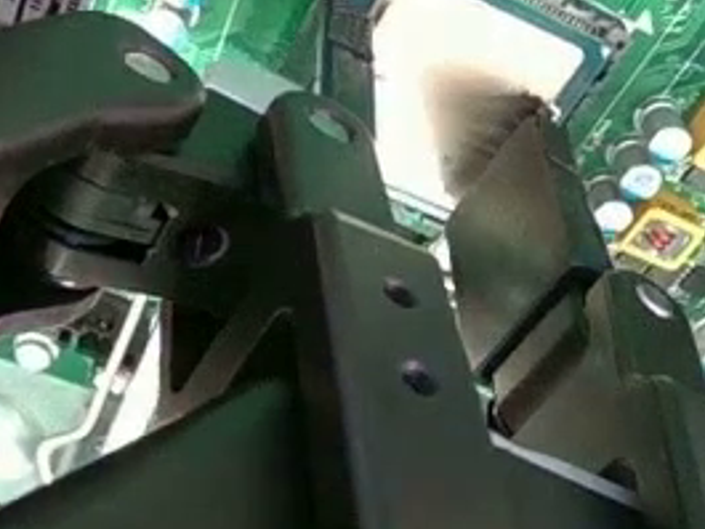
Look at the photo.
Of the cpu near [448, 65] and point [27, 251], the one in front from the camera's view is point [27, 251].
The camera sees point [525, 381] at a depth of 0.130 meters.
The distance from the camera to point [429, 43] is 0.150 meters.
distance from point [363, 38] to the cpu near [448, 65] is roughly 0.015 meters
Relative to the camera, point [309, 126] sits at a depth of 0.115 meters.
